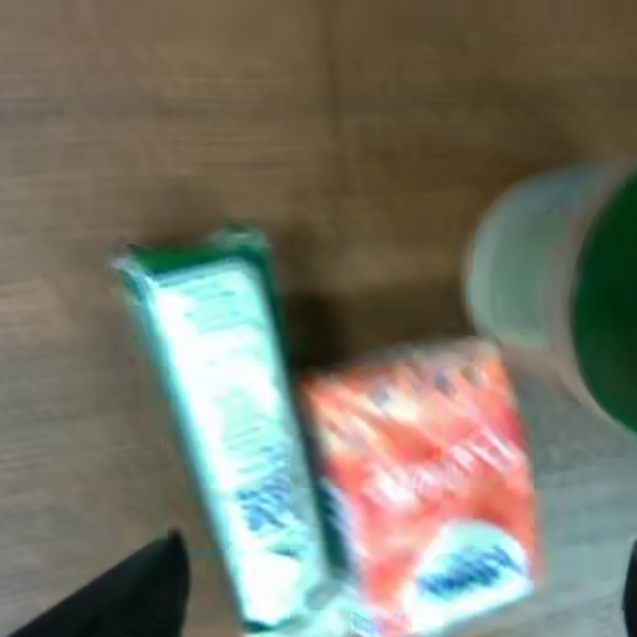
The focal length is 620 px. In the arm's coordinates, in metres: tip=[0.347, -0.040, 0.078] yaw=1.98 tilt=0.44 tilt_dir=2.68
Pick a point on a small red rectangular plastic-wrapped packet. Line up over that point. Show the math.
Small red rectangular plastic-wrapped packet: pixel (422, 485)
Spot straight below the gripper: (330, 459)
Offset right in the image ≈ 0.023 m
Offset up in the image ≈ -0.010 m
Image right, in the arm's axes = (cos(yaw), sin(yaw)) = (cos(1.98), sin(1.98)) = (-0.398, 0.917)
Image up, in the arm's axes = (-sin(yaw), cos(yaw)) = (-0.917, -0.398)
Move = offset right × image right + offset up × image up = 0.023 × (-0.398, 0.917) + (-0.010) × (-0.917, -0.398) = (0.000, 0.025) m
Target = tip + move = (0.347, -0.040) + (0.000, 0.025) = (0.347, -0.015) m
Length of the move = √(0.000² + 0.025²) = 0.025 m
Lined up to begin with (within 0.02 m)? 0.025 ≥ 0.02, so no
